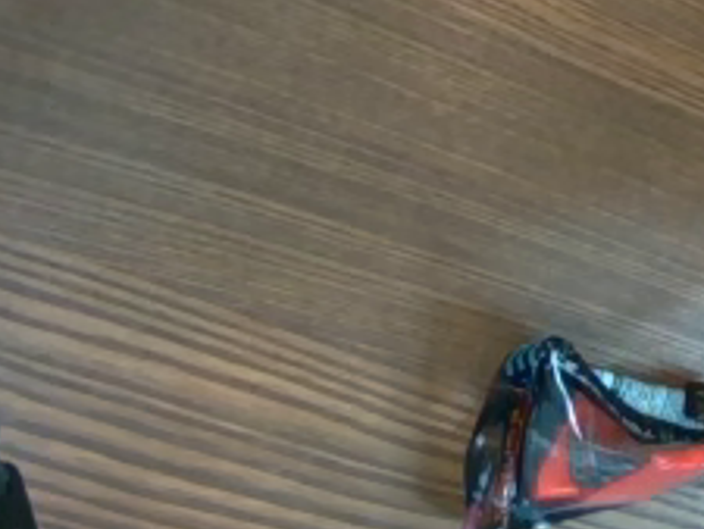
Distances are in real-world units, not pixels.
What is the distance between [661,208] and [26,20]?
221 millimetres

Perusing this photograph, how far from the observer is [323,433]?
35.3 centimetres

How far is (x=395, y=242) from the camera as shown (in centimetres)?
34.8

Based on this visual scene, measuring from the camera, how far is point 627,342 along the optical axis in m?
0.37

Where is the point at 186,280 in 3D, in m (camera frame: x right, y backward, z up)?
(-0.050, -0.337, -0.004)

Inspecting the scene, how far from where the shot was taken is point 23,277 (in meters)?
0.33

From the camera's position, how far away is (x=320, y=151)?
0.34 m

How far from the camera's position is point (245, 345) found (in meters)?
0.34

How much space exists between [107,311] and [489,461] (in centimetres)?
13.1

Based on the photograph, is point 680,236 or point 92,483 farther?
point 680,236

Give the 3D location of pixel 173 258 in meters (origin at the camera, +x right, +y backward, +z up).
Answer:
(-0.053, -0.335, 0.003)

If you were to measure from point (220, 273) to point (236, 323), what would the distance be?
0.056ft

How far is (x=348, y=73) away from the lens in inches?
13.26

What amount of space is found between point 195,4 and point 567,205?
0.467 ft

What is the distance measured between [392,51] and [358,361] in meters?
0.10

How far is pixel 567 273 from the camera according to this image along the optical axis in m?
0.36

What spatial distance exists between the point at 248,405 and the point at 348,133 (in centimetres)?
9.4

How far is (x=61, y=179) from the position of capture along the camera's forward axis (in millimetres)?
326

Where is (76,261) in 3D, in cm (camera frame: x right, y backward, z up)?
(-8.1, -33.0, 0.2)

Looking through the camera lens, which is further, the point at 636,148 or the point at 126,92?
the point at 636,148

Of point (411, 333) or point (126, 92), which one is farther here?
point (411, 333)
